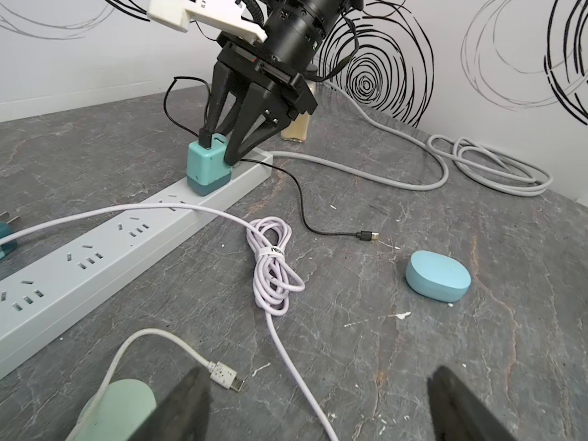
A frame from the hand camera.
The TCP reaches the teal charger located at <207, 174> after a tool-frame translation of 104mm left, 45mm down and 225mm forward.
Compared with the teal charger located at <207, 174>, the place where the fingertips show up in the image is lower.
